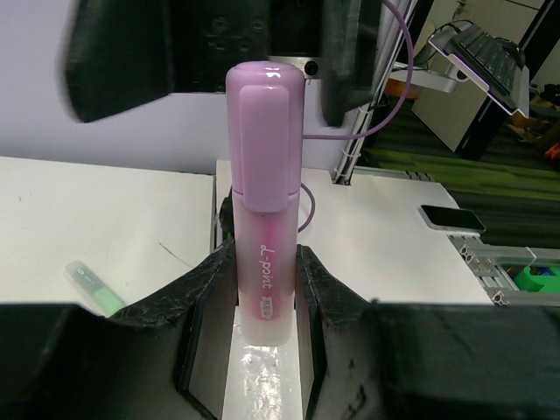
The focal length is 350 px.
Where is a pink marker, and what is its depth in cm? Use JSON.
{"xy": [265, 91], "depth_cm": 9.8}
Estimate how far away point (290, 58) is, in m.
0.15
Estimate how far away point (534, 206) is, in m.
2.67
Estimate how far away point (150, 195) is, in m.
0.67
